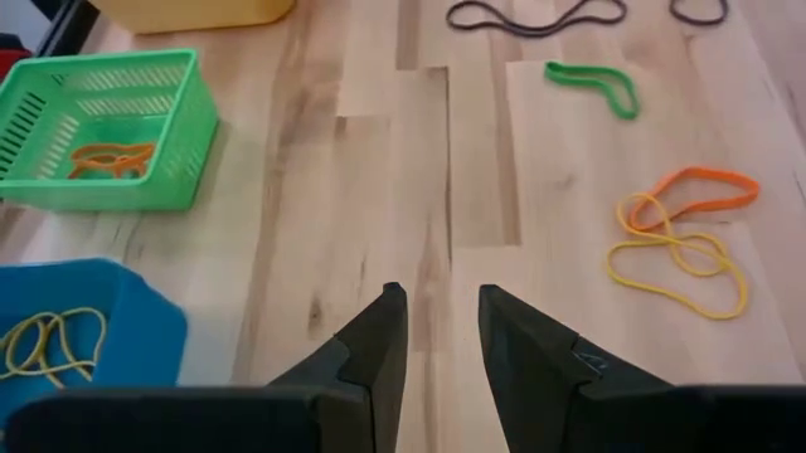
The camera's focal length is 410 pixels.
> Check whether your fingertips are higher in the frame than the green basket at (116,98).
no
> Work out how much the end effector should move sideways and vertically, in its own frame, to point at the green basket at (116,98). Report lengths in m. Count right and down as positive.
-0.245, -0.044
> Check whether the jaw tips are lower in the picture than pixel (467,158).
yes
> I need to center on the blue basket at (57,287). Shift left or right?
left
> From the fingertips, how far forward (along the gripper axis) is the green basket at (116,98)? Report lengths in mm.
244
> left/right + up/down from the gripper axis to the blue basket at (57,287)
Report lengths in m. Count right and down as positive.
-0.216, 0.057
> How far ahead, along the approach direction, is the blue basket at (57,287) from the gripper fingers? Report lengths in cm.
11.5
